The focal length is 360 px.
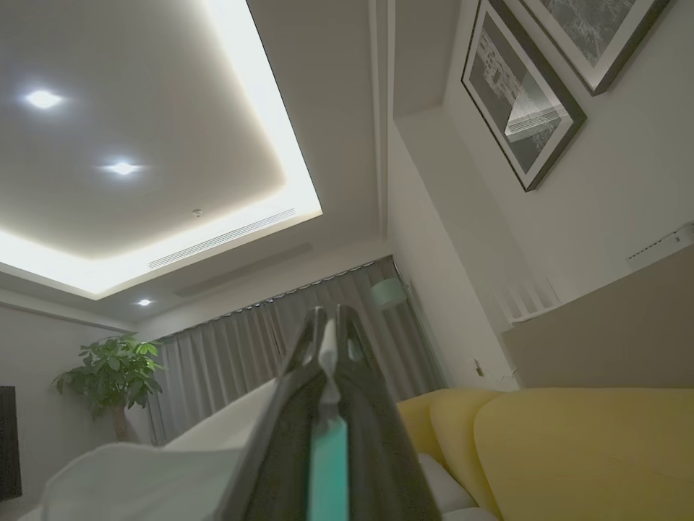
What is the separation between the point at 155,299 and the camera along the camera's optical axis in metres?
3.602

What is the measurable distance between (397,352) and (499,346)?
195.7cm

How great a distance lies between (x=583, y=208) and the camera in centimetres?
123.6

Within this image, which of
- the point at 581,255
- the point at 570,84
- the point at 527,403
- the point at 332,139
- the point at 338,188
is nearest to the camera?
the point at 527,403

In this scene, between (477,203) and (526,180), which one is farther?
(477,203)

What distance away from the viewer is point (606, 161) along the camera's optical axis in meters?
1.082

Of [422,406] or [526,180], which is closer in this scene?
[526,180]

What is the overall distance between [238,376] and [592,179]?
3.347m

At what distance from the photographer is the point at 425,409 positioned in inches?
96.20

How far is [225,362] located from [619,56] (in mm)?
3661

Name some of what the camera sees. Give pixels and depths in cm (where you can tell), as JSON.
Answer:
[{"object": "pale cloth", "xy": [139, 478]}, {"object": "yellow sofa", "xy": [622, 449], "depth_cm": 48.7}]

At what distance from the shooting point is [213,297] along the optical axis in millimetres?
3848

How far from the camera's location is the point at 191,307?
12.586 feet

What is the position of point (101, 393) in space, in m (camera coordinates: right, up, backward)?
(-2.020, -1.088, -2.719)

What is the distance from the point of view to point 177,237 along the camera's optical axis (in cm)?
296.8

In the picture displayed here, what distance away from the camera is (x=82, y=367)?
2.763 meters

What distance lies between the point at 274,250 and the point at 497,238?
2277 mm

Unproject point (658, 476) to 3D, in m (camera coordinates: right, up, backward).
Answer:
(0.365, -0.251, -0.399)
